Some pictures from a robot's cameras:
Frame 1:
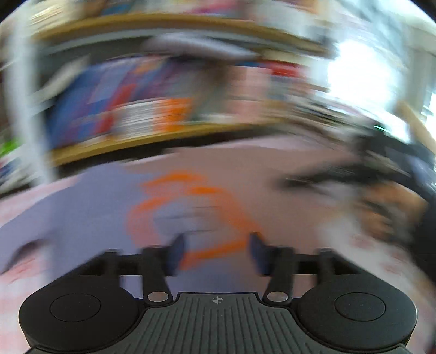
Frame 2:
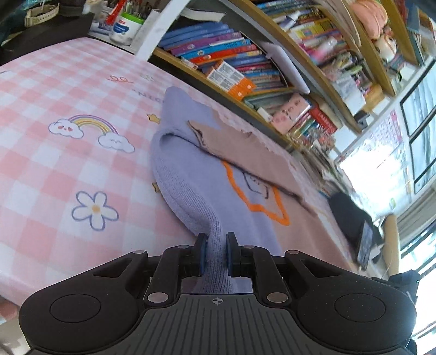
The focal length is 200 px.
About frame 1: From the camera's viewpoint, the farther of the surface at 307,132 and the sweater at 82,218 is the surface at 307,132.
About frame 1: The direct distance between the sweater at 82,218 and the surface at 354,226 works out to 40 cm.
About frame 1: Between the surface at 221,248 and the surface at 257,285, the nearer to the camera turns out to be the surface at 257,285.
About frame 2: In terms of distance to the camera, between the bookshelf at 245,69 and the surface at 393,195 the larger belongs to the surface at 393,195.
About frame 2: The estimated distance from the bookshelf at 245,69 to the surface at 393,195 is 262 cm.
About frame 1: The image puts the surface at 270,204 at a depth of 30 cm.
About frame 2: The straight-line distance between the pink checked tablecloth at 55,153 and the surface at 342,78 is 86 cm.
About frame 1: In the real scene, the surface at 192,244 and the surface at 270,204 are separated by 13 cm, point to point.
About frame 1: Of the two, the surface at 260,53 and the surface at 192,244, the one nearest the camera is the surface at 192,244.
